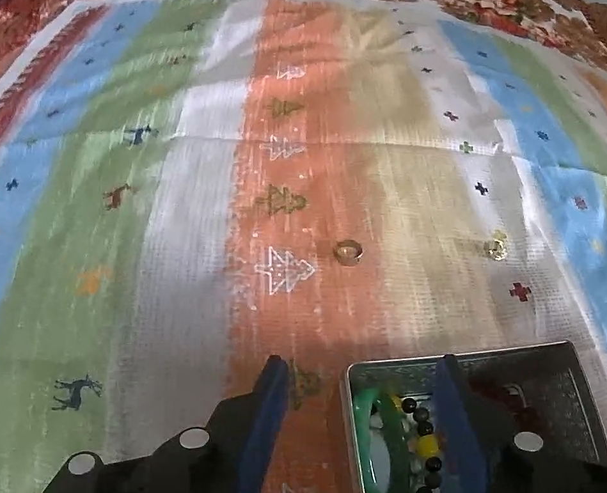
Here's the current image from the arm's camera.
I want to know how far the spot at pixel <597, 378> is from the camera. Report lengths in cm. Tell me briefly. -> Relative to the camera, the spot at pixel <597, 378> sits at a depth of 23.1 cm.
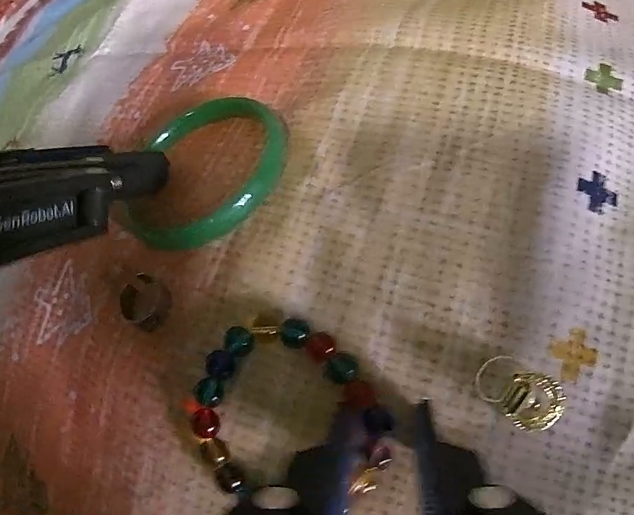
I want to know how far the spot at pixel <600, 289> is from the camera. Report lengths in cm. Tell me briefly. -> Relative to the camera, the spot at pixel <600, 289> sits at a depth of 11.0 cm.
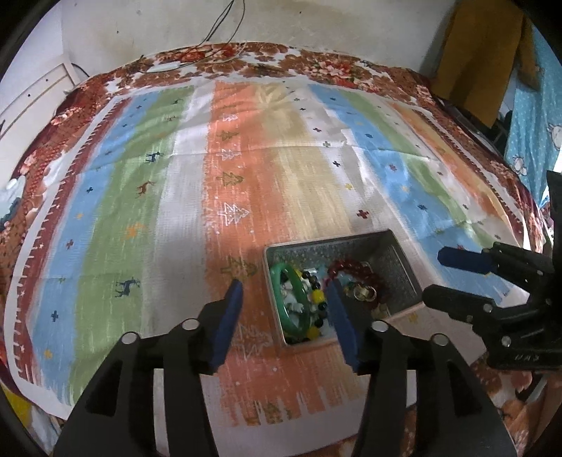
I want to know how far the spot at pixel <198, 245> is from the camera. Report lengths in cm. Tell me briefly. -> Relative to the camera, the spot at pixel <198, 245> sits at a depth of 24.5 cm.
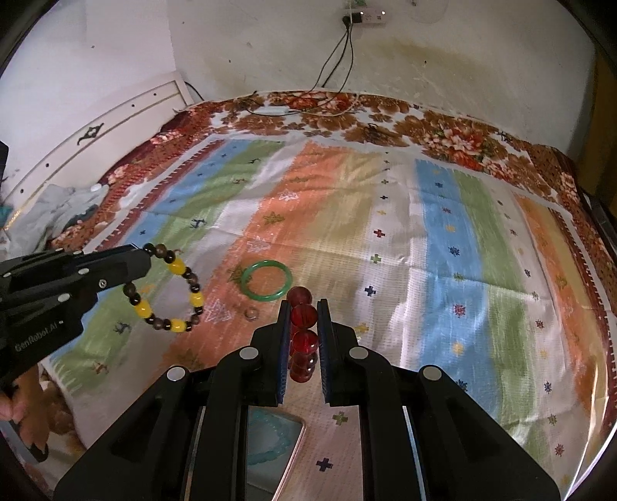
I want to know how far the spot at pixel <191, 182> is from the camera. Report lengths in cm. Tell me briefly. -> Relative to the camera, the spot at pixel <191, 182> sits at a depth of 53.9 cm.
